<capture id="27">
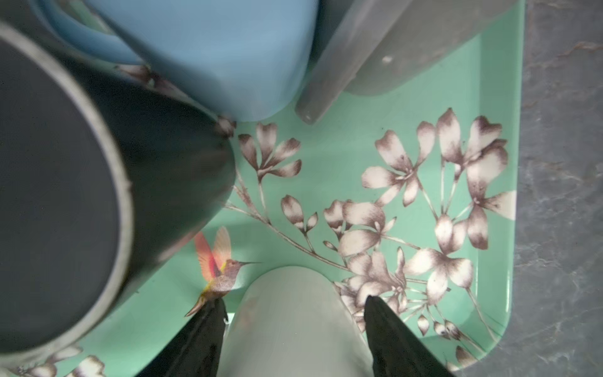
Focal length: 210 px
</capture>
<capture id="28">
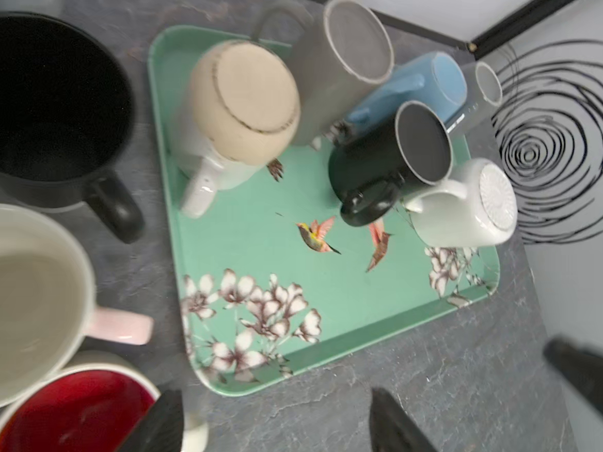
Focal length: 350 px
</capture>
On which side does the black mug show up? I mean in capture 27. Left
